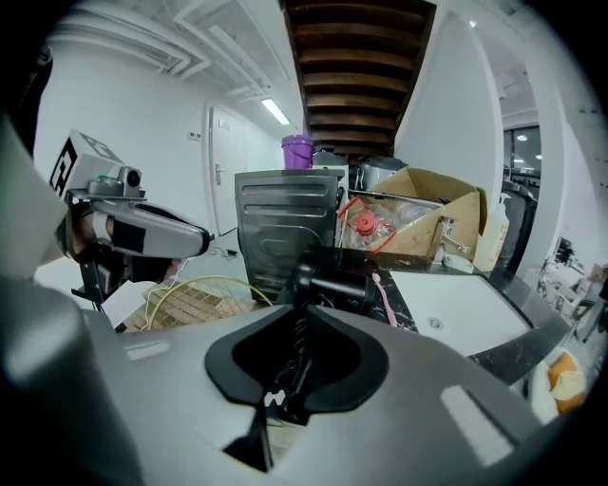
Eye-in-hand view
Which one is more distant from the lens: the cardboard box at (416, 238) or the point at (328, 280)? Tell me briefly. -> The farther one is the cardboard box.
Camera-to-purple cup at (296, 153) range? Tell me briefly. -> I'd estimate 25.4 in.
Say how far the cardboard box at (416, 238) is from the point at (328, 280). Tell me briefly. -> Just about 17.4 in.
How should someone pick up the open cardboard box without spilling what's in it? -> Support it from underneath with both hands and keep it level.
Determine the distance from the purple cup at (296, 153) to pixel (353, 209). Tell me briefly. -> ~15.4 in
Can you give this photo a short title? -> Sink and clutter beneath wooden stairs
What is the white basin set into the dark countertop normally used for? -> It is a sink, normally used for washing things with water.
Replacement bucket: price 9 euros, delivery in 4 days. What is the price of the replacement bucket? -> 9 euros
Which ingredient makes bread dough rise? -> Yeast
